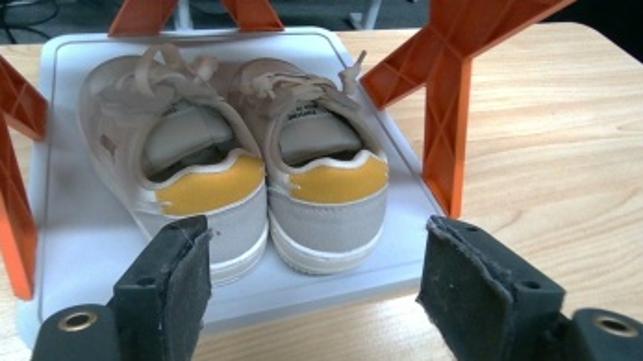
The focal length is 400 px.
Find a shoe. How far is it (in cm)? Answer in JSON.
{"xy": [175, 154], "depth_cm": 18.3}
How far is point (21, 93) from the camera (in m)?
0.222
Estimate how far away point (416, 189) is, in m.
0.260
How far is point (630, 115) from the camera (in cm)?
36.2
